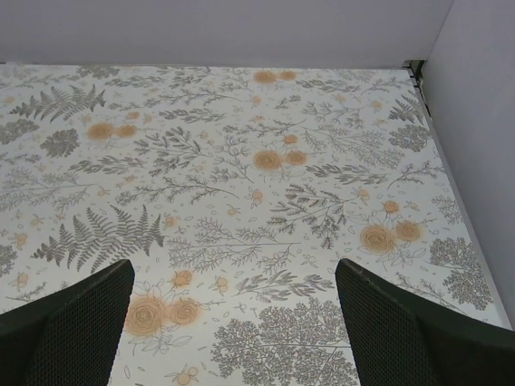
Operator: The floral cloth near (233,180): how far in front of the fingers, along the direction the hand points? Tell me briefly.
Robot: 10.6 in or so.
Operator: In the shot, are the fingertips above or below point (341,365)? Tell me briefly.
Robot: The fingertips appear above point (341,365) in the shot.
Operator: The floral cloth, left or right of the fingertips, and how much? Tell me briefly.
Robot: 0.2 in to the left.
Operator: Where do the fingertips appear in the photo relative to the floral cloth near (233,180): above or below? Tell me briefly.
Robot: The fingertips appear below the floral cloth near (233,180) in the photo.
